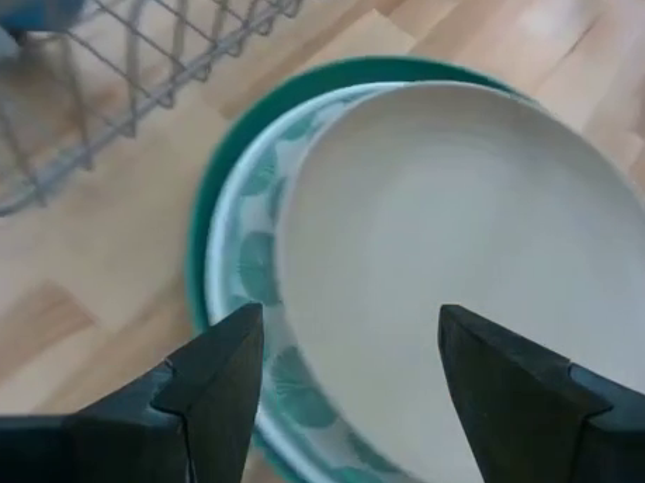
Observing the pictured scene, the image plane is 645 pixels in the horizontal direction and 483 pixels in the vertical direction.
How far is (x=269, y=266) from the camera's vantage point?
0.20 m

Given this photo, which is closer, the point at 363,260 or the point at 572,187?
the point at 363,260

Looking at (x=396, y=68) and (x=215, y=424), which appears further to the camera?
(x=396, y=68)

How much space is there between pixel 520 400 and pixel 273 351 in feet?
0.41

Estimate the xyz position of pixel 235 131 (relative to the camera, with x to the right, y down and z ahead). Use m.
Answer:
(-0.043, -0.054, 0.222)

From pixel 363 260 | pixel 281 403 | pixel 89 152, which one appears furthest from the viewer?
pixel 89 152

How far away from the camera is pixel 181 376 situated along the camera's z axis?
0.223ft

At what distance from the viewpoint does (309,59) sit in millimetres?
302

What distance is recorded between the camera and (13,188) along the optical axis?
222 millimetres

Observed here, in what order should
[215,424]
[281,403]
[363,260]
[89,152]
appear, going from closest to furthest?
[215,424] < [281,403] < [363,260] < [89,152]

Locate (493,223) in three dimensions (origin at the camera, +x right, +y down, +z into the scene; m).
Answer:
(0.087, -0.009, 0.233)

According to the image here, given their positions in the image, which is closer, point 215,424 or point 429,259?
point 215,424

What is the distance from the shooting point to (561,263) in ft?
0.76

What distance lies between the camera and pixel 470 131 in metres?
0.25

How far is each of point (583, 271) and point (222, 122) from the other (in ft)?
0.69

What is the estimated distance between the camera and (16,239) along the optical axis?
213 mm

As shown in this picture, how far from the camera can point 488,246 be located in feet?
0.74

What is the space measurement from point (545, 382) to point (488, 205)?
0.18m

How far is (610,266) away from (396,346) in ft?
0.41

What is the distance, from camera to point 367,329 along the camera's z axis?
0.647 ft

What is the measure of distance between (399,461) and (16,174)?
0.23 meters

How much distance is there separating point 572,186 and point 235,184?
0.595 feet

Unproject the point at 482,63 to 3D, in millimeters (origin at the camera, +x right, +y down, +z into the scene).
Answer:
(119, -132, 339)
